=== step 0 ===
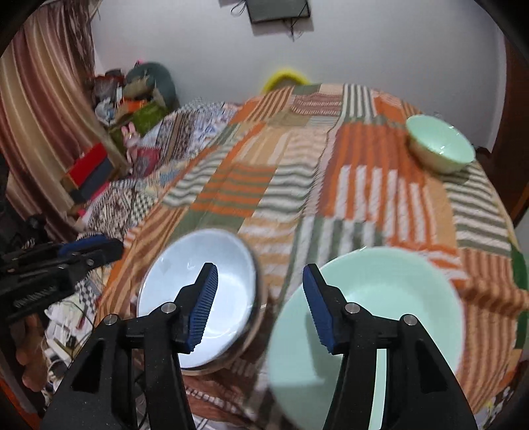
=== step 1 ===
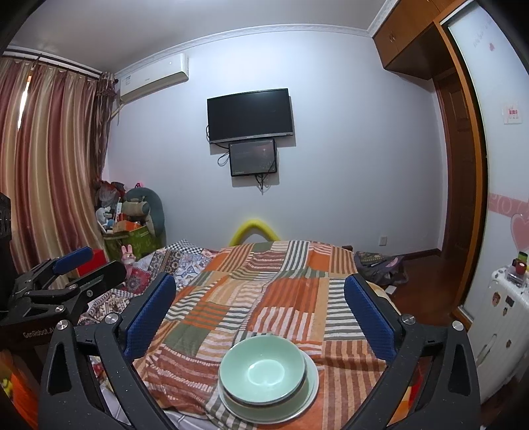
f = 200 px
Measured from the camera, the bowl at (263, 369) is 12 in away.
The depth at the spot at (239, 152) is 64 in.
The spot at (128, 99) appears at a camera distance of 66 in.
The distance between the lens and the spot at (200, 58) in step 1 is 59 in.
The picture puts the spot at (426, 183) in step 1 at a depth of 61 in.
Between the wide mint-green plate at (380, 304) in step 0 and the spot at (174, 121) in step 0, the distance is 39 in.
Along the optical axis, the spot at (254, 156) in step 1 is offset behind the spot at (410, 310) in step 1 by 21 in.
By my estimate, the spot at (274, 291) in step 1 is 24 in from the camera.
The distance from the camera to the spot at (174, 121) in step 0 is 32 in.
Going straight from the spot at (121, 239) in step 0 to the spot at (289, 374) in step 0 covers 26 in.
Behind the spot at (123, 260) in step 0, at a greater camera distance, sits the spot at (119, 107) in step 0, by 28 in.
